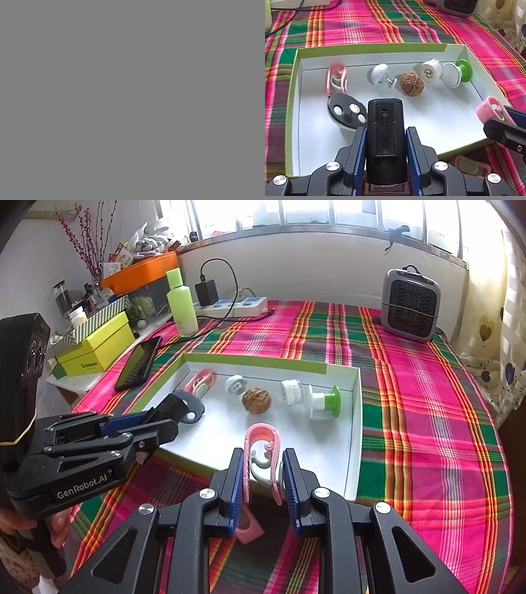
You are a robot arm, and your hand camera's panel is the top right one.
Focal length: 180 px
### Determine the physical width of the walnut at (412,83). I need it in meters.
0.026 meters.

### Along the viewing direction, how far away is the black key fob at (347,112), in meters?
0.161 meters.

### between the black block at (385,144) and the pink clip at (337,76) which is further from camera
The pink clip.

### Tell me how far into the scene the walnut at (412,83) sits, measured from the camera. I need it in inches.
7.8 inches.

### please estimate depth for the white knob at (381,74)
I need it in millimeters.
201 millimeters.

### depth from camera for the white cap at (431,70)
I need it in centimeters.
21.9 centimeters.

